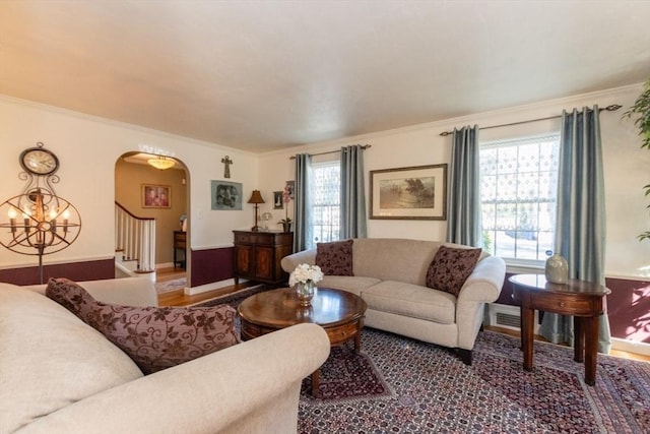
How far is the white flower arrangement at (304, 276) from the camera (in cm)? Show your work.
Edge pixels: (289, 278), (323, 274)
Real size ≈ 29.2 cm
Apparent size = √((323 - 289)² + (278 - 274)²) = 34 px
Focal length ≈ 290 px
Distance = focal length · real size / apparent size = 290 · 29.2 / 34 = 249.1 cm
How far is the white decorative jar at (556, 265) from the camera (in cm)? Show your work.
Edge pixels: (556, 253), (556, 283)
Real size ≈ 24.4 cm
Apparent size = 283 - 253 = 30 px
Distance = focal length · real size / apparent size = 290 · 24.4 / 30 = 235.9 cm
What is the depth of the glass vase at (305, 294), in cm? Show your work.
Edge pixels: (306, 281), (306, 306)
Real size ≈ 20.7 cm
Apparent size = 306 - 281 = 25 px
Distance = focal length · real size / apparent size = 290 · 20.7 / 25 = 240.1 cm
